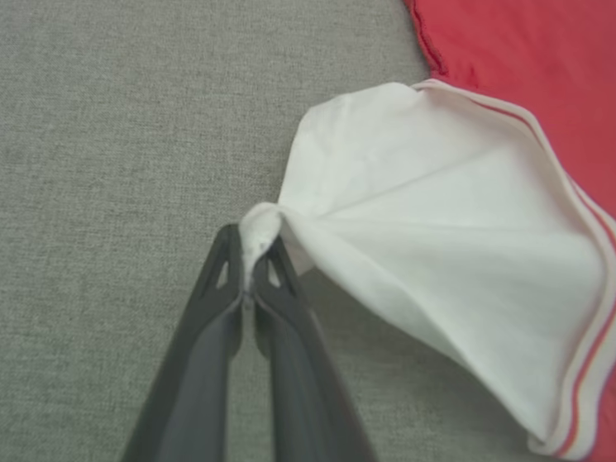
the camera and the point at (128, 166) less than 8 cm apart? Nope.
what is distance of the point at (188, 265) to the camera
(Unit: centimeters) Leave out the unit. 13.8
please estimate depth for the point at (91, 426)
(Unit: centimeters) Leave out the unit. 11.4
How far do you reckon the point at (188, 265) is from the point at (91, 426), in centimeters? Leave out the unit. 5.8
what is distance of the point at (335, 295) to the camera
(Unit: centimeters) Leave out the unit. 14.8
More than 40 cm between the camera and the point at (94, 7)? Nope.
